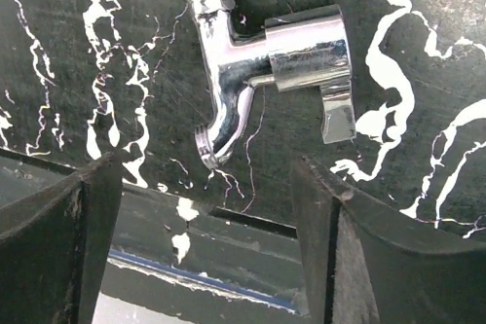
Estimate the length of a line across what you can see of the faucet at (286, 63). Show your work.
Actual span ≈ 5.5 cm
Edge pixels: (204, 70), (350, 58)
Span in the image = √((350 − 204)² + (70 − 58)²) = 146 px
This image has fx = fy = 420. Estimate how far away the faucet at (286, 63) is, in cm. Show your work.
Distance = focal length × actual span / span in the image = 420 × 5.5 / 146 = 15.8 cm
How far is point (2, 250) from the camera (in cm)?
6.8
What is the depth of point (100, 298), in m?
0.340
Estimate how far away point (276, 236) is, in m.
0.251
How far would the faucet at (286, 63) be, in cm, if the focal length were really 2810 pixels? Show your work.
Distance = focal length × actual span / span in the image = 2810 × 5.5 / 146 = 105.9 cm
